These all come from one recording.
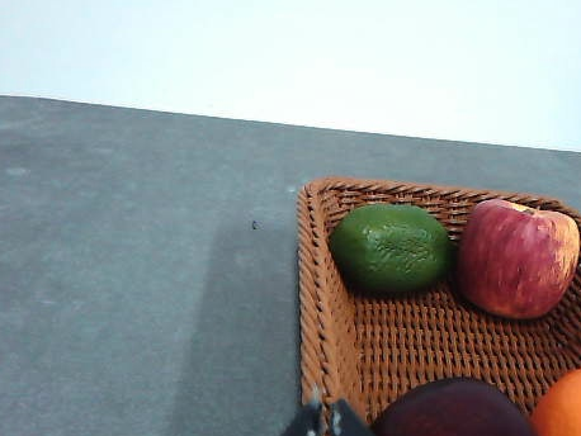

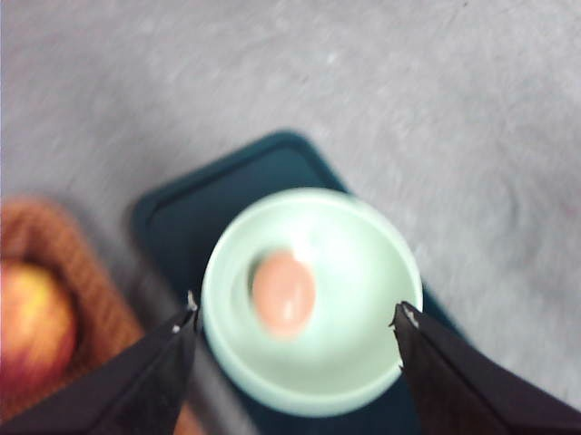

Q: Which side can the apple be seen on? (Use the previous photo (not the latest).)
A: right
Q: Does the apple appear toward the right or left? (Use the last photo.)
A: left
